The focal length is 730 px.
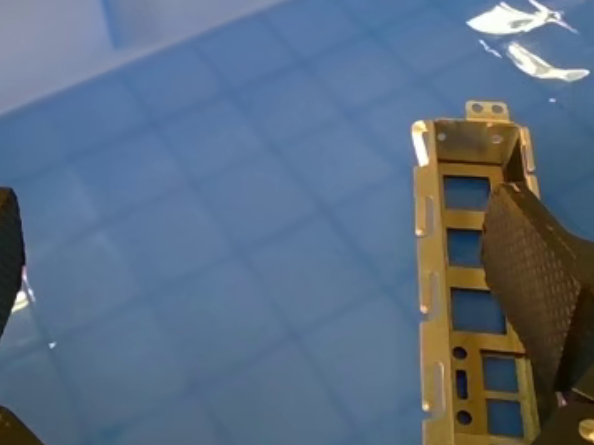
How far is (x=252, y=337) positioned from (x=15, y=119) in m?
0.12

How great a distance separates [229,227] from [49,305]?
0.06m

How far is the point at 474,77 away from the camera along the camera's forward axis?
0.27 meters

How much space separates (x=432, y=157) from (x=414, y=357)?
57mm

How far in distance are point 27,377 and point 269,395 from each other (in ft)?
0.23

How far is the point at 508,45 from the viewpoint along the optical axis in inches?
10.97

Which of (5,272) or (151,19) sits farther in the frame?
(151,19)

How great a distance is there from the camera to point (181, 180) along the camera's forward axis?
0.790ft

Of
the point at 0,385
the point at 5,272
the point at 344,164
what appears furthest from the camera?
the point at 344,164

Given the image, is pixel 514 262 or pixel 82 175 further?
pixel 82 175

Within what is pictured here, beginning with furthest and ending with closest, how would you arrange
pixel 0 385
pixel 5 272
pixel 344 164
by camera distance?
pixel 344 164 → pixel 0 385 → pixel 5 272

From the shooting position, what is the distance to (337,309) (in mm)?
217

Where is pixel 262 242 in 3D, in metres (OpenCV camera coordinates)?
(-0.011, 0.006, 0.228)

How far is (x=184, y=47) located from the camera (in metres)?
0.28

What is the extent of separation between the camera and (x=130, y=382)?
0.664ft

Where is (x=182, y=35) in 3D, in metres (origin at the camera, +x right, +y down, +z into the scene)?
(-0.045, -0.073, 0.277)

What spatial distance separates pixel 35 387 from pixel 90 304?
2.9 centimetres

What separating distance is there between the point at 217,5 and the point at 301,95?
0.170 ft

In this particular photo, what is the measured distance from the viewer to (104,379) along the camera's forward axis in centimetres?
20.2

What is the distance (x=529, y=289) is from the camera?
0.14 metres

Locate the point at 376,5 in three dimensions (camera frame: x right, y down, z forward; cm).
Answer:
(3.1, -8.7, 29.0)

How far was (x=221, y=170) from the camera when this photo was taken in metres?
0.24

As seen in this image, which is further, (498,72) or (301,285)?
(498,72)
